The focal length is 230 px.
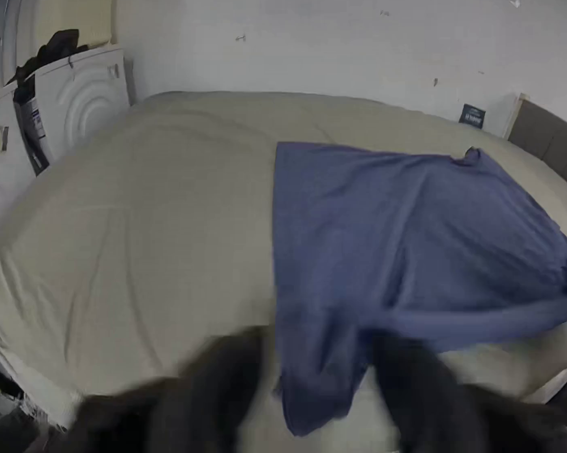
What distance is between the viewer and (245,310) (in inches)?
7.53

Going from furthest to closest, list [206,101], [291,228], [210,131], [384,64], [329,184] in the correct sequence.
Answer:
[384,64]
[206,101]
[210,131]
[329,184]
[291,228]

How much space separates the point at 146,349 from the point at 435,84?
140.2 centimetres

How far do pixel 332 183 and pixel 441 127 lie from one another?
2.492 feet

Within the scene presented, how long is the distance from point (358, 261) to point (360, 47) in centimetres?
107.2

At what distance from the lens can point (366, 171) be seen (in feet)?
1.16

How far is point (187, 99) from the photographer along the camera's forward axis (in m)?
0.79

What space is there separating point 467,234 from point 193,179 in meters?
0.42

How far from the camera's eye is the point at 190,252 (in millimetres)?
238

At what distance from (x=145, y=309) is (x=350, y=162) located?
0.36 m

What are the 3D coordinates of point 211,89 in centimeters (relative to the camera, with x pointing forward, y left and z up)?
(100.6, 38.5, 68.5)

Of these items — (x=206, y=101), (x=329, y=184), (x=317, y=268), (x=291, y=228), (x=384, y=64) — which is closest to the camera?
(x=317, y=268)

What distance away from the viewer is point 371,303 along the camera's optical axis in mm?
191

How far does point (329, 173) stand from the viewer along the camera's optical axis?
350mm

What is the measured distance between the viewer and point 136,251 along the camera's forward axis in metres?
0.24

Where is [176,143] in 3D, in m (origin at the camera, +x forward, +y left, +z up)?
(0.445, 0.233, 0.177)

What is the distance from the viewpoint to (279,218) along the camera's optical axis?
0.911 ft

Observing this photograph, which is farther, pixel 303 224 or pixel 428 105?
pixel 428 105

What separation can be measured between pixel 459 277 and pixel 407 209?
12.9 cm

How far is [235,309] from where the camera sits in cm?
19.2

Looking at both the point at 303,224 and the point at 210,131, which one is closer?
the point at 303,224

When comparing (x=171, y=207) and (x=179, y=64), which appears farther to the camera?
(x=179, y=64)

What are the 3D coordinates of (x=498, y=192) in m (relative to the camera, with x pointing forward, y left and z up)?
(0.329, -0.438, 0.078)
